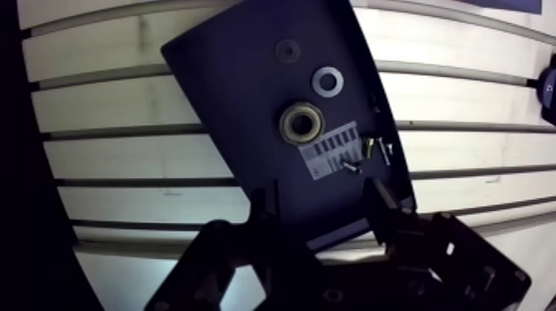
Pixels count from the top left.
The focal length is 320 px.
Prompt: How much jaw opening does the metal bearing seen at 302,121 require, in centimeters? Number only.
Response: 3.3

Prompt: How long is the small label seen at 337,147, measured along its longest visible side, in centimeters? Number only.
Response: 4.9

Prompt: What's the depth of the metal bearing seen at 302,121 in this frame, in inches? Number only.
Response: 9.4

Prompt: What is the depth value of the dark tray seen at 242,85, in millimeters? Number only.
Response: 230

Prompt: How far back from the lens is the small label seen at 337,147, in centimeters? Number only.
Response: 25.2

